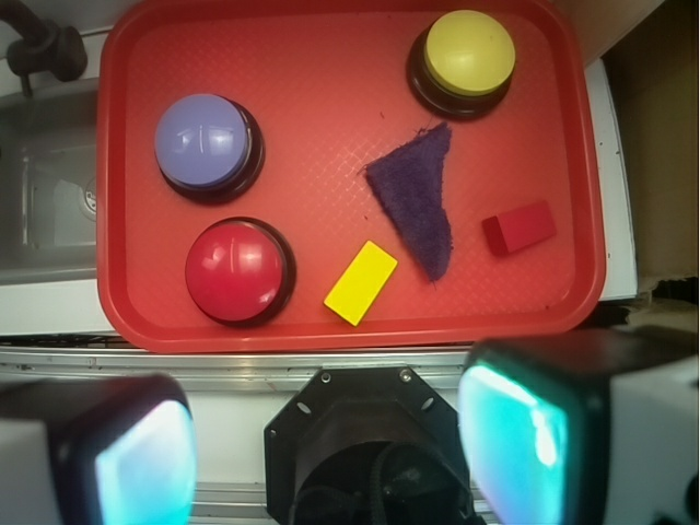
The pale blue button at <203, 139> and the yellow button at <468, 55> are 22 centimeters apart.
Looking through the camera, the red button at <235, 269> is about 26 centimeters away.
The estimated depth of the purple cloth scrap at <419, 200> from the camera is 29 centimeters.
The distance of the small matte red block at <520, 228> from the yellow wedge block at <361, 282> is about 13 centimeters.
The red button at <235, 269> and the orange-red tray at <328, 77> are 18 centimeters apart.
The distance of the surface at <401, 71> from the purple cloth scrap at <419, 200> is about 12 centimeters.
Judging by eye, the yellow wedge block at <361, 282> is 28 centimeters from the camera.
The z-distance from the camera to the orange-red tray at <328, 77> is 30 centimeters.
